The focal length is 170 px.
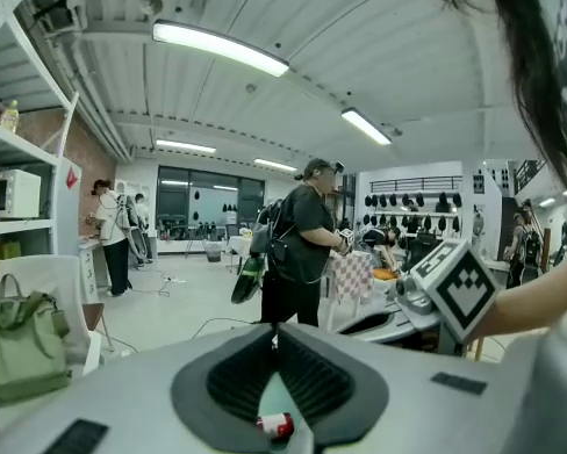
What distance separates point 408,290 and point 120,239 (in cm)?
263.5

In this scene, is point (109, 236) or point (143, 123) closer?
point (109, 236)

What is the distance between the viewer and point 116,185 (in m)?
2.842

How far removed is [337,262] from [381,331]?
1.352 metres

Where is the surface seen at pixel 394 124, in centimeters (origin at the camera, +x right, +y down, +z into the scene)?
(189.6, -176.1, 252.5)

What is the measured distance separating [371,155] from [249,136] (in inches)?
111.52

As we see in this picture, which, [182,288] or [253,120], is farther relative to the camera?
[253,120]

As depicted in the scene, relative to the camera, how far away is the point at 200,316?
1.629m

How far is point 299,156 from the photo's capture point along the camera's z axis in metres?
4.336

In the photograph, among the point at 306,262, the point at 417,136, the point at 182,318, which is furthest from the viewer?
the point at 417,136

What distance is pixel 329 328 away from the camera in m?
1.504

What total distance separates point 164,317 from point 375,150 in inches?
188.29

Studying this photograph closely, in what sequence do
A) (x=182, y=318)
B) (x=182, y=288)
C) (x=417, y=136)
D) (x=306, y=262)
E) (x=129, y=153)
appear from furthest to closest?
(x=129, y=153) > (x=417, y=136) > (x=182, y=288) > (x=182, y=318) > (x=306, y=262)

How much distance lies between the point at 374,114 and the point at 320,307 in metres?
2.985

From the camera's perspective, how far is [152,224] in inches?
145.68

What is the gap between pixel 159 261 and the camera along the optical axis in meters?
3.333

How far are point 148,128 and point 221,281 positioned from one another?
11.031 feet

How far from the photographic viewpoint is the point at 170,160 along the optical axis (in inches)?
149.69

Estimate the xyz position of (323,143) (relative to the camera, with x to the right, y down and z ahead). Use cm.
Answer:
(88.7, -184.4, 365.1)

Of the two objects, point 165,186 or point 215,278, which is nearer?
point 215,278

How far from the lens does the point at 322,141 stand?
3.546 metres

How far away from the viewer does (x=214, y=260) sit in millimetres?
3921

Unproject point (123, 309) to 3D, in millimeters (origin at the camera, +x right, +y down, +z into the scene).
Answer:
(-1794, 908, 1396)
